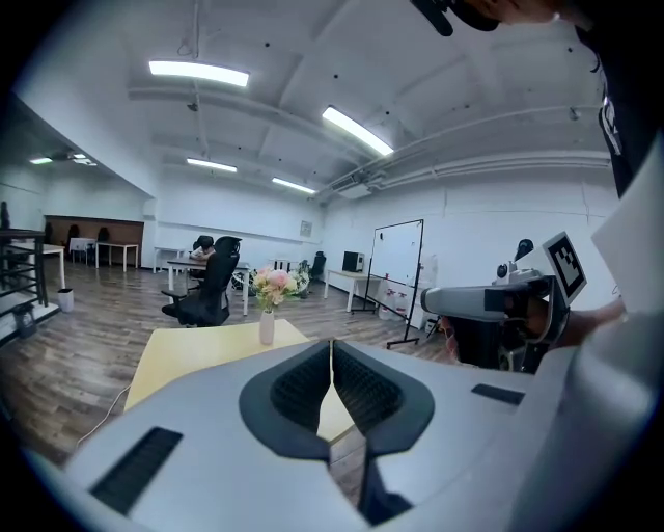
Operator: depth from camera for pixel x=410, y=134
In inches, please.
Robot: approximately 91.9 inches
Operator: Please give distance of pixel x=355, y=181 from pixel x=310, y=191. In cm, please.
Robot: approximately 149.6 centimetres
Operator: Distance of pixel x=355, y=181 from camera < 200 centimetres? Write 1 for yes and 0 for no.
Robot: 0
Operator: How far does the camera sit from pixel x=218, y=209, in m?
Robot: approximately 4.073 metres
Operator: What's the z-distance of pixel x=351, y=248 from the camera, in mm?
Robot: approximately 4991 millimetres
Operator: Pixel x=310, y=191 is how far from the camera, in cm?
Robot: approximately 464.9 centimetres
